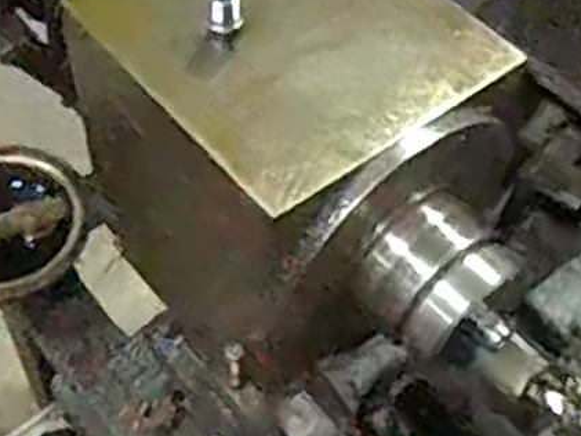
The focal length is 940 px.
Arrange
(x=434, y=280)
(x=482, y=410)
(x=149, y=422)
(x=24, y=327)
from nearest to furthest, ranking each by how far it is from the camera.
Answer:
1. (x=434, y=280)
2. (x=482, y=410)
3. (x=149, y=422)
4. (x=24, y=327)

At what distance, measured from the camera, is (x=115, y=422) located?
0.679m

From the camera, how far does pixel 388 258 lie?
0.438 metres

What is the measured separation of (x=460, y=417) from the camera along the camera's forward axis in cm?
56.9

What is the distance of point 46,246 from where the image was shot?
71.4 cm

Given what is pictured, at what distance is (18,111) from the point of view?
184.0cm

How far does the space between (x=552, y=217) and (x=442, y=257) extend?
1.037 feet

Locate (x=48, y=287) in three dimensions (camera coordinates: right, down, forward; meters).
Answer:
(-0.186, 0.054, 0.716)

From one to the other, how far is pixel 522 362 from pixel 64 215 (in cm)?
35.4

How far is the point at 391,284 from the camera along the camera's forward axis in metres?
0.438

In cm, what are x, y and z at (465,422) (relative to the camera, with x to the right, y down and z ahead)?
(10.4, 12.2, 56.9)

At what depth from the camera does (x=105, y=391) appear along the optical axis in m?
0.690

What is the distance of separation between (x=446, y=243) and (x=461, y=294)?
0.026 m

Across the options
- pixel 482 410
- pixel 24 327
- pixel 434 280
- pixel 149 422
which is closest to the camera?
pixel 434 280

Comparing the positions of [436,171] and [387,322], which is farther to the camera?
[436,171]

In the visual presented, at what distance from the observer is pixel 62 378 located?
71.2 centimetres

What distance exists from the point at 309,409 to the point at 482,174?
262 millimetres

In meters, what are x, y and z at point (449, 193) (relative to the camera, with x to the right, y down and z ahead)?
(0.117, -0.018, 0.708)

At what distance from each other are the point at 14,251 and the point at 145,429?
16.8cm

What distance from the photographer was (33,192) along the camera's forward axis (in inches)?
27.69

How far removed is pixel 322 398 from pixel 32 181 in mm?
299

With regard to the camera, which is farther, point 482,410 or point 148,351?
point 148,351

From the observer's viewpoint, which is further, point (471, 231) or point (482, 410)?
point (471, 231)
